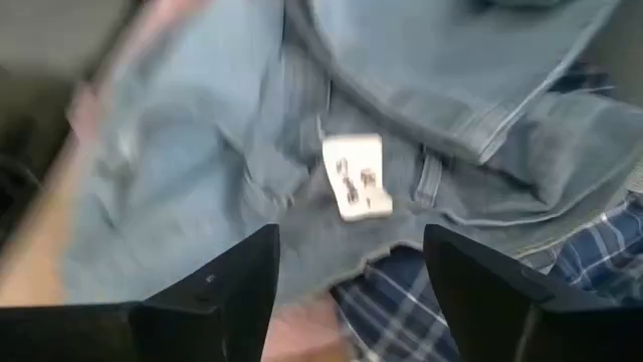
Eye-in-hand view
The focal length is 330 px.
Under 5 inches from my fingertips to the cloth at x=387, y=302?
[1] No
[2] Yes
=> [2]
By how much should the gripper move forward to bring its tips level with the grey-blue garment at x=429, y=73?
[1] 2.1 inches
[2] 1.0 inches
[3] 4.4 inches
[4] 9.6 inches
=> [3]
lateral offset of the grey-blue garment at x=429, y=73 from the gripper fingers?
[1] right by 2.0 inches
[2] left by 2.0 inches
=> [1]
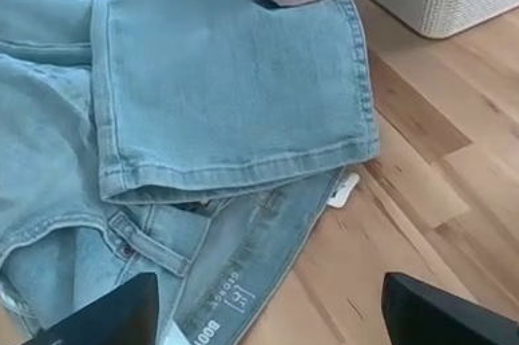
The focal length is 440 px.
Under 10 inches from my fingertips to the grey-blue garment at x=159, y=100?
[1] No
[2] Yes
=> [2]
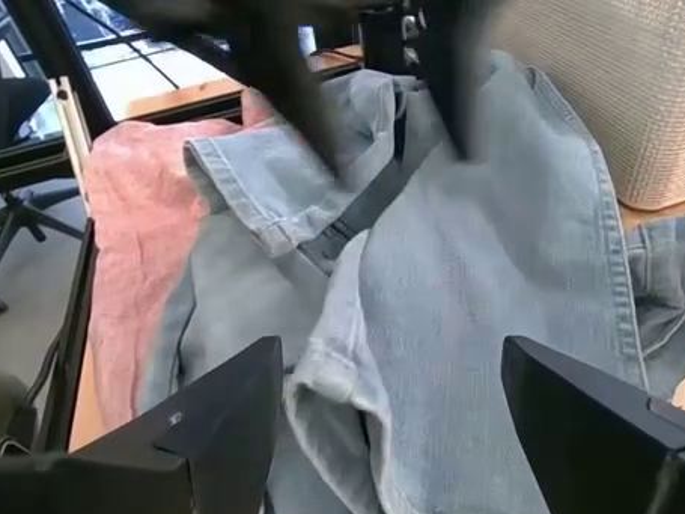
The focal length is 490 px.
Under 3 inches from my fingertips to the denim at x=461, y=291?
[1] No
[2] Yes
=> [1]
